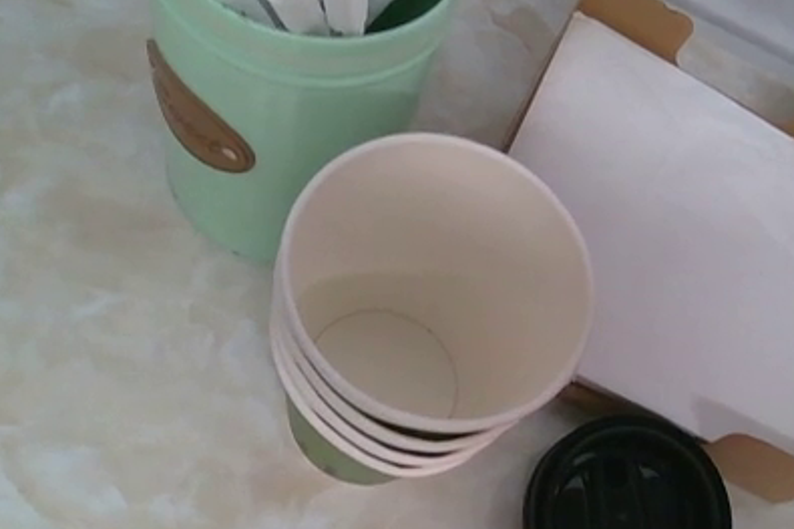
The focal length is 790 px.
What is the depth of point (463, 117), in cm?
42.7
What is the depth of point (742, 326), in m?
0.40
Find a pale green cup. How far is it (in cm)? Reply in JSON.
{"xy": [264, 105], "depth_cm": 25.7}
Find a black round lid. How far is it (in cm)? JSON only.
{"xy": [626, 499], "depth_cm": 35.5}
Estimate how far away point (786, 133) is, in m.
0.46
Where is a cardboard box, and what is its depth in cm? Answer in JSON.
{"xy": [750, 463], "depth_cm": 37.1}
